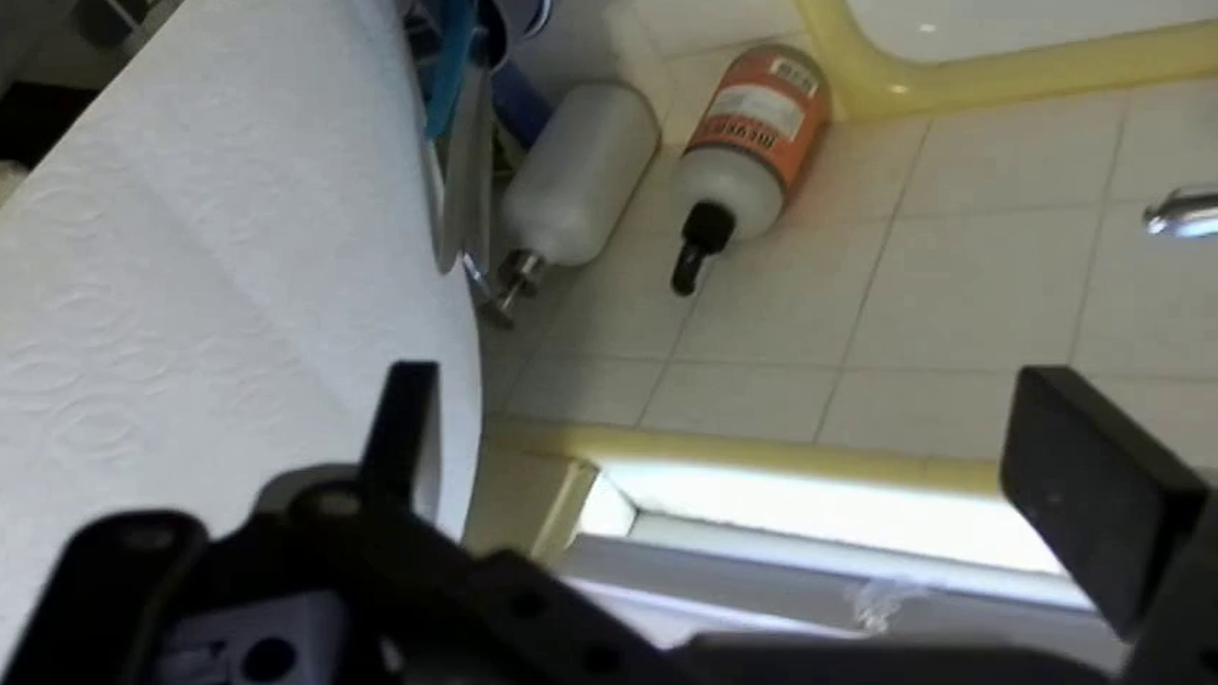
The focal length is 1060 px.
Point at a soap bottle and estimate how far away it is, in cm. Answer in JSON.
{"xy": [765, 120], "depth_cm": 62.4}
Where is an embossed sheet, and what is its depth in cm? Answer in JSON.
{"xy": [150, 343], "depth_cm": 36.7}
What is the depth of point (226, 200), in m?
0.405
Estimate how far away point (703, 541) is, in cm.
55.6
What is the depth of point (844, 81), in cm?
66.4
